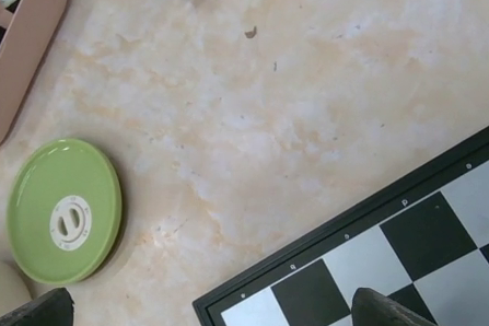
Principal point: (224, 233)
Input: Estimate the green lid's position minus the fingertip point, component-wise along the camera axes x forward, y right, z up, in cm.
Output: [22.3, -12.2, 4.7]
